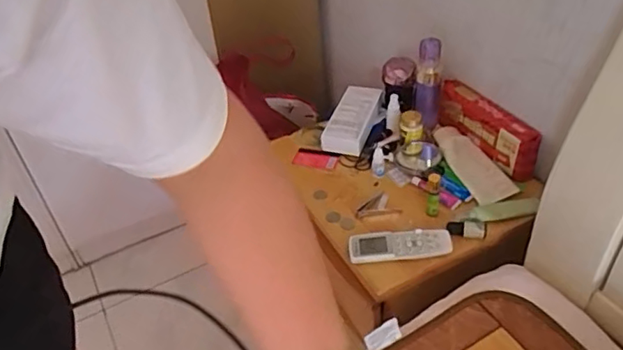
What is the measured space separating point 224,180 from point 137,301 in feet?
3.60

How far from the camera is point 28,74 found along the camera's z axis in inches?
9.81

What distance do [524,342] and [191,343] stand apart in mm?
841

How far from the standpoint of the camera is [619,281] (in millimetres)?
702

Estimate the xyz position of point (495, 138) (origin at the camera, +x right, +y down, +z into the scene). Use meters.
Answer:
(0.323, -0.064, 0.966)

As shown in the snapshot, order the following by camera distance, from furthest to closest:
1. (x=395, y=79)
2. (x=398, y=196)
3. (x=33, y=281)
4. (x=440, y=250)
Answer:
(x=395, y=79) > (x=398, y=196) > (x=440, y=250) > (x=33, y=281)

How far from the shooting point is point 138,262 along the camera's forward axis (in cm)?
143.2

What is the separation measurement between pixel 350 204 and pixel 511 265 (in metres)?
0.29

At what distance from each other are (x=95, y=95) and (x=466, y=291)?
61.3cm

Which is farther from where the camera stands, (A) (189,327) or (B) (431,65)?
(A) (189,327)

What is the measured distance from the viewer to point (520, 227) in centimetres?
87.0

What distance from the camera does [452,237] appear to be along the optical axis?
2.841ft

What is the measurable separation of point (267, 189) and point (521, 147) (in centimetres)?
67.4

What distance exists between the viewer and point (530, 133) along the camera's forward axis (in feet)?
3.05

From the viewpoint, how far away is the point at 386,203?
0.93m

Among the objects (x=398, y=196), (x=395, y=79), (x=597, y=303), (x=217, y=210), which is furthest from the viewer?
(x=395, y=79)

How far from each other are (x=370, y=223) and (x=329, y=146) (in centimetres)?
20.5

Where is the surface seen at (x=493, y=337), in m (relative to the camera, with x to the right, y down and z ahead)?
(0.231, 0.206, 0.699)

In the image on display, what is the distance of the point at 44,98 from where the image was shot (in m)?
0.26

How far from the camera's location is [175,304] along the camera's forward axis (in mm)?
1338

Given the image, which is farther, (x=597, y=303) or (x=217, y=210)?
(x=597, y=303)

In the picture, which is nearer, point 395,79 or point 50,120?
point 50,120

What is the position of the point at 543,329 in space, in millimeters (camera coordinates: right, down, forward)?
(296, 197, 700)
